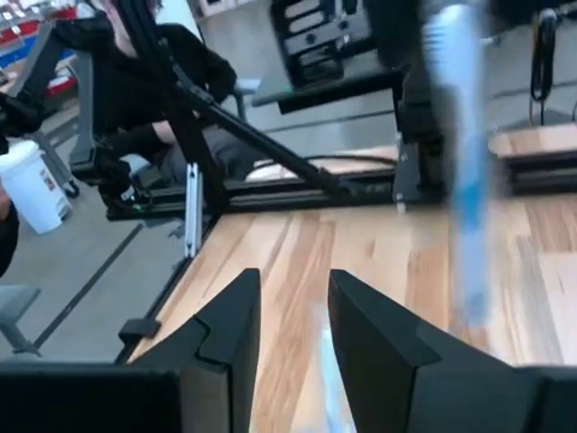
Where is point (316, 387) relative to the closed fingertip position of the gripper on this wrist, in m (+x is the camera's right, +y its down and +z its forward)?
(0.025, 0.148, 0.272)

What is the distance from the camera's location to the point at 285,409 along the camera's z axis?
37.1 cm

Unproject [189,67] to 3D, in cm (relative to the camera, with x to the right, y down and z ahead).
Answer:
(-37.7, -56.2, 145.1)

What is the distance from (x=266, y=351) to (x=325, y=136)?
7.701 ft

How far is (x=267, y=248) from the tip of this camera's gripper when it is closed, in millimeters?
474

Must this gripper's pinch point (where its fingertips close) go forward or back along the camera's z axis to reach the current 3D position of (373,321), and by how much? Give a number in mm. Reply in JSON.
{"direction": "back", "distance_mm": 36}

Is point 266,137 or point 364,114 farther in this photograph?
point 364,114

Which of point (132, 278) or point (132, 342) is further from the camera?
point (132, 278)

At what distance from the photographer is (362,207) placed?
597mm

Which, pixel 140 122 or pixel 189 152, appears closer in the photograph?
pixel 189 152

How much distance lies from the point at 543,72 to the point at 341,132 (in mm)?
1488

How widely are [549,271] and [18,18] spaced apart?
15.285ft

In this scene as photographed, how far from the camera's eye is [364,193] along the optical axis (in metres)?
0.59

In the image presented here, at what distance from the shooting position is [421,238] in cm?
51.1

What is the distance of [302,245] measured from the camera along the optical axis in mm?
563

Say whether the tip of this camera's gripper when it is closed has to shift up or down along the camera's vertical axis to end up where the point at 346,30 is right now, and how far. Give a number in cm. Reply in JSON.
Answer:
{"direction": "up", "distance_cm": 12.9}

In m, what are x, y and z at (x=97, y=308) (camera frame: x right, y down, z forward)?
(-0.983, 0.474, 1.932)

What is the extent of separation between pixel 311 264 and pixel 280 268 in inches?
1.72

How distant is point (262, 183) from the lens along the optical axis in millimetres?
702

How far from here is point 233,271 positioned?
0.56 m

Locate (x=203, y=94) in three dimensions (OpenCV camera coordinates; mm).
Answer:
(-126, -181, 569)

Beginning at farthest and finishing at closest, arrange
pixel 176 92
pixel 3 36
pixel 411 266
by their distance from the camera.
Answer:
pixel 3 36 > pixel 176 92 > pixel 411 266

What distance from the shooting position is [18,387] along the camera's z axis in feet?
0.11

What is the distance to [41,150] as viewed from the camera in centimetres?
301.2

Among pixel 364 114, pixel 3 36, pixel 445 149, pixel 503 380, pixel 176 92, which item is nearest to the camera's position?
pixel 503 380

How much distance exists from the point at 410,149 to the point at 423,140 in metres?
0.12

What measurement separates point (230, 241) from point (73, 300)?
1848mm
